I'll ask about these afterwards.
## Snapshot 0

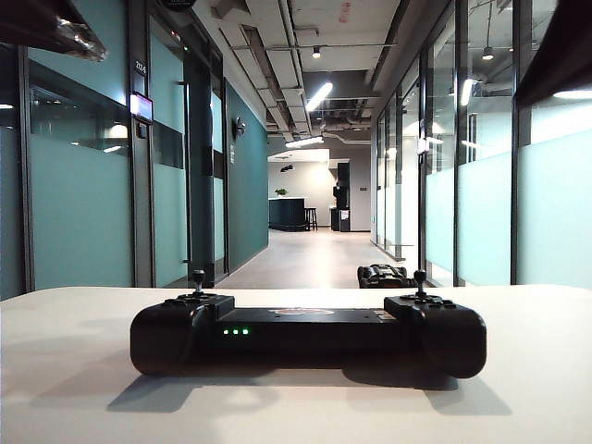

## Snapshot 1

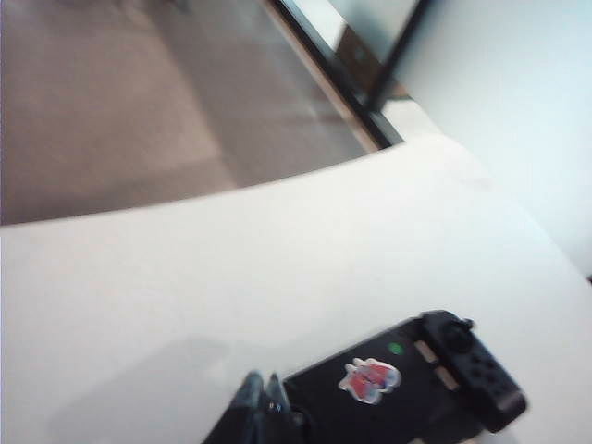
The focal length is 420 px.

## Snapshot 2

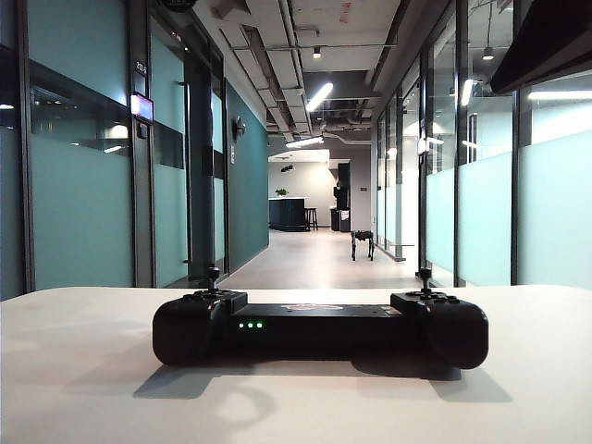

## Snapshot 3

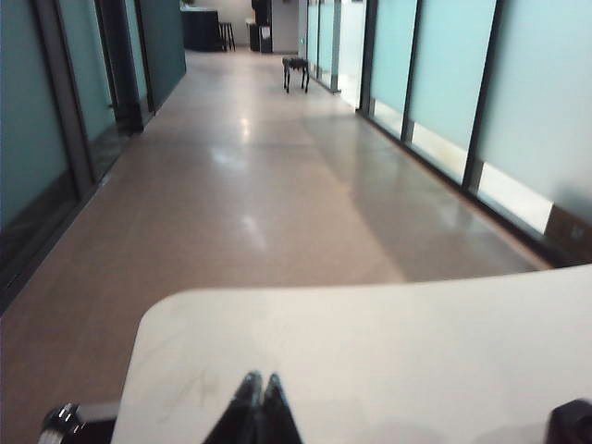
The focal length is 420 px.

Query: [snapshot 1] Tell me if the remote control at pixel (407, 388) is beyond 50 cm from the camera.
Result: No.
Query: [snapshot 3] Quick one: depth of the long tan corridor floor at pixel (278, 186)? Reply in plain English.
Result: 253.4 cm, roughly.
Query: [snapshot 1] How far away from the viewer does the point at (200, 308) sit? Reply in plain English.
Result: It's roughly 34.5 cm from the lens.
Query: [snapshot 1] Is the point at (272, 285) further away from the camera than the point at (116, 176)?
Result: No.
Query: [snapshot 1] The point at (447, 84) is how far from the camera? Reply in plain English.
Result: I'd say 145.2 cm.
